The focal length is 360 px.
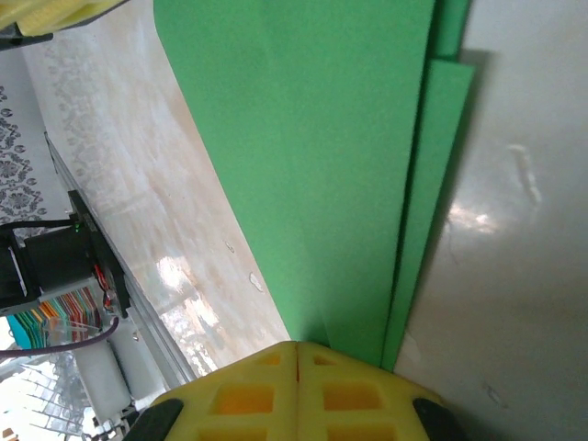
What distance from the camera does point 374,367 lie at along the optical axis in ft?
0.247

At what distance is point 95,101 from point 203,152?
5.90 inches

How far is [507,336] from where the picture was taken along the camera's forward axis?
1.99 inches

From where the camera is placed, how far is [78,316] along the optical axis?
778mm

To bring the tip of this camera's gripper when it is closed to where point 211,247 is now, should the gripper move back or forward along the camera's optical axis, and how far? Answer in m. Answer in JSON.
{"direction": "forward", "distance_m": 0.039}

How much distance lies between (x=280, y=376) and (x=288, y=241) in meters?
0.030

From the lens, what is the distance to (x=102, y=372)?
2.341ft

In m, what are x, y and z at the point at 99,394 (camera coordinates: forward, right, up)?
(0.700, -0.381, -0.333)

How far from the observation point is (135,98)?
15.3 cm

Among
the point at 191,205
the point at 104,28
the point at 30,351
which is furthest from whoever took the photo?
the point at 30,351

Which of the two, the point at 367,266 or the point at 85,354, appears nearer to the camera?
the point at 367,266

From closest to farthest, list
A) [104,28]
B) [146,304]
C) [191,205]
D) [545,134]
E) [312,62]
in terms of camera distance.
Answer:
[545,134] < [312,62] < [191,205] < [104,28] < [146,304]

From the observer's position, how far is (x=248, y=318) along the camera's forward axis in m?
0.125

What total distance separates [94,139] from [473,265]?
276 millimetres

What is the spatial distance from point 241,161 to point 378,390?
0.063 m

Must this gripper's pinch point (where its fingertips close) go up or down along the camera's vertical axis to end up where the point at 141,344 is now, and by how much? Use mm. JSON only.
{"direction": "down", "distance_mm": 84}

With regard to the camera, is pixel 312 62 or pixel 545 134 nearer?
pixel 545 134

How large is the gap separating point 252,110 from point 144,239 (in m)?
0.163

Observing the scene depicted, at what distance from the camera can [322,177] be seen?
7.0 centimetres

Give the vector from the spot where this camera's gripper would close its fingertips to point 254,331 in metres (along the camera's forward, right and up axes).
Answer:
(0.030, -0.014, -0.001)

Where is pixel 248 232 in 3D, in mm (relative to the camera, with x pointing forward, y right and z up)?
(104, -13, -2)

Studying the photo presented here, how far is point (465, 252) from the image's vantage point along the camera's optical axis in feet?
0.170

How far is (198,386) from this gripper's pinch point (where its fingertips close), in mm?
31

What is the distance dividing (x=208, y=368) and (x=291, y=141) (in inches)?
6.08

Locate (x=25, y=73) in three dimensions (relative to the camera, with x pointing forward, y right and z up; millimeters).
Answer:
(548, -412, 232)

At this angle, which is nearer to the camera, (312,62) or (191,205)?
(312,62)

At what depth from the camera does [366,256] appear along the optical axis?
6.6cm
